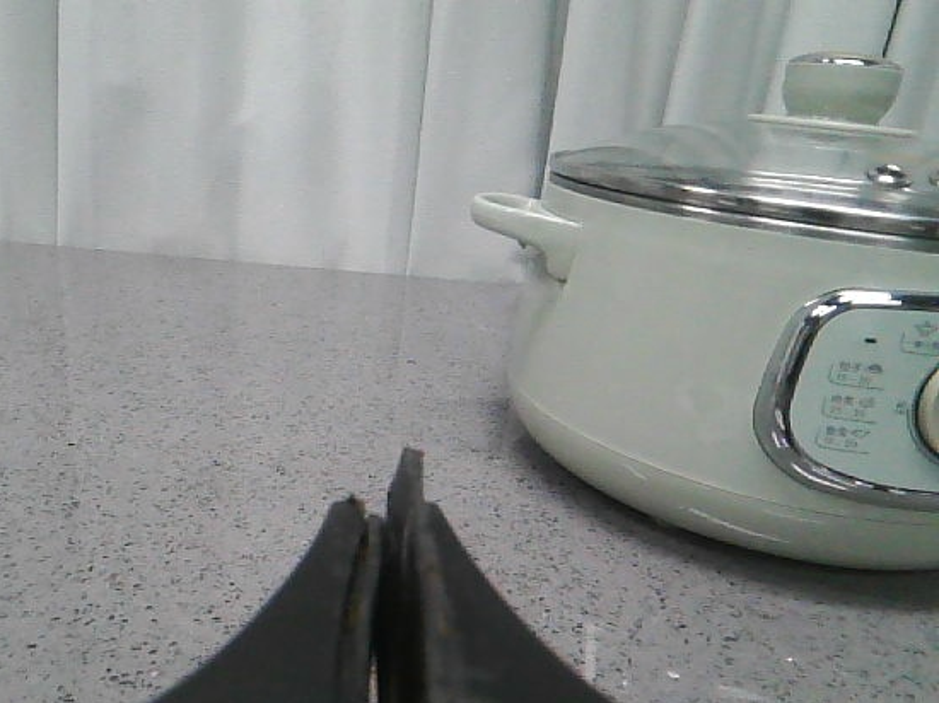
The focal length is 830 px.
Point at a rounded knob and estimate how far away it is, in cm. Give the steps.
Location: (840, 84)
Edges: (839, 120), (844, 54)
Span in pixels = √((844 − 839)² + (120 − 54)²) = 66 px
Physical span ≈ 2.6 cm
Depth = focal length × physical span / span in pixels = 830 × 2.6 / 66 = 32.7 cm
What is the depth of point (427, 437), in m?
0.42
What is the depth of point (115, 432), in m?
0.40
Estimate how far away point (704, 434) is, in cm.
31.0
